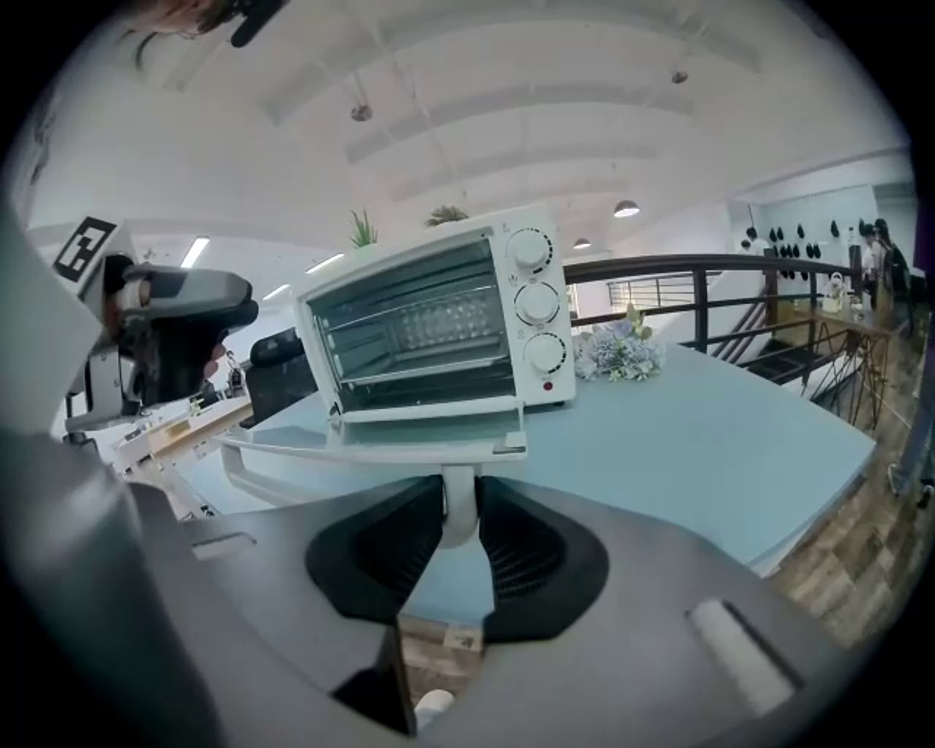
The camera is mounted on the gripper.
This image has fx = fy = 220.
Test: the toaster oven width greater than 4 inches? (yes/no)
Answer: Yes
